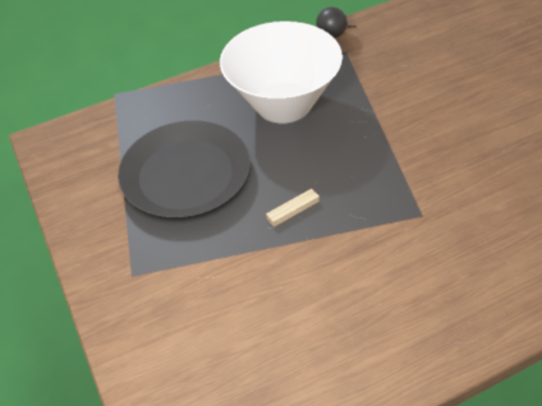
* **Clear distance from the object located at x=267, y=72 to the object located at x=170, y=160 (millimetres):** 52
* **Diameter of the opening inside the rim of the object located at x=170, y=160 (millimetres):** 196
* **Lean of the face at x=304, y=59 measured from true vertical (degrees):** 27
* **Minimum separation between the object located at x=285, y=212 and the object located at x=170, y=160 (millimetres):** 55
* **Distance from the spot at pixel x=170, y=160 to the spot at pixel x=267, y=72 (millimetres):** 232
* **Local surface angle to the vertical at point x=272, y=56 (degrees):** 27
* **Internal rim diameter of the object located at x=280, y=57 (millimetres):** 185
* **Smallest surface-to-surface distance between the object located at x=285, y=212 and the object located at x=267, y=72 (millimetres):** 136
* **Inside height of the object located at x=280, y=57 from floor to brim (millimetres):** 90
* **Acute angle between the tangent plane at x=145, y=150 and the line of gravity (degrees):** 60
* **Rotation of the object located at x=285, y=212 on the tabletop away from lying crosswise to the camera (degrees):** 34
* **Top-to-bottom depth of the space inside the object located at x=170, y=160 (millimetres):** 17
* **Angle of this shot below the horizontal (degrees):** 49
